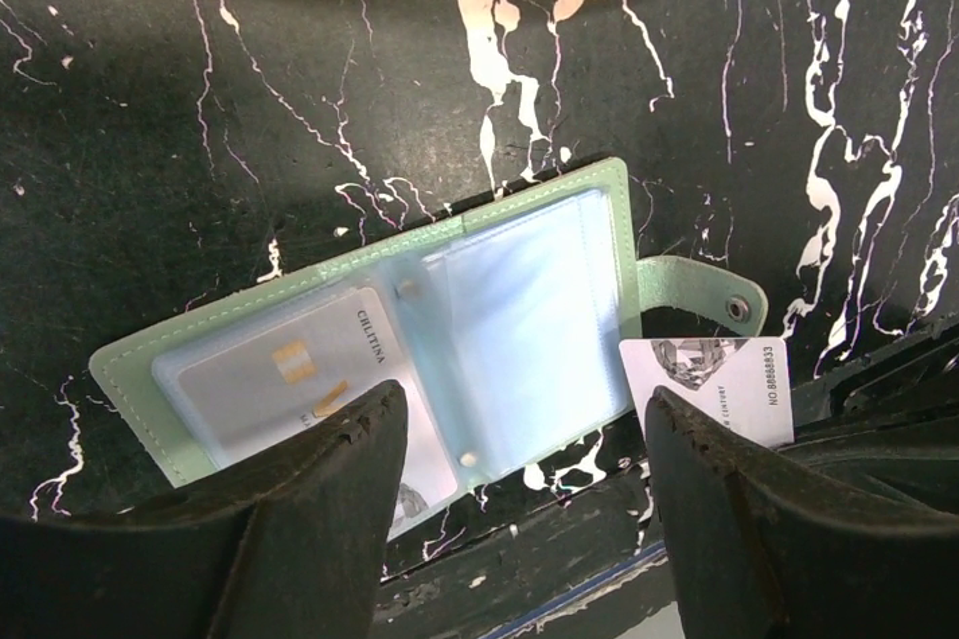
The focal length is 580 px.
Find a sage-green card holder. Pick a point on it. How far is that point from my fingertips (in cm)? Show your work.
Where the fingertips would meet: pixel (523, 398), depth ≈ 14.9 cm
Sage-green card holder: pixel (482, 308), depth ≈ 18.1 cm
Ahead = object depth − fingertip depth = 18.1 − 14.9 = 3.2 cm
Right of the fingertips ≈ -1.3 cm
Down from the fingertips ≈ -2.4 cm
Total distance = √(ahead² + right² + down²) = √(3.2² + (-1.3)² + (-2.4)²) = 4.2 cm
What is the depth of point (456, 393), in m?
0.189
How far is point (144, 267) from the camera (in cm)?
14.1
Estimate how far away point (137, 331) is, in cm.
14.6
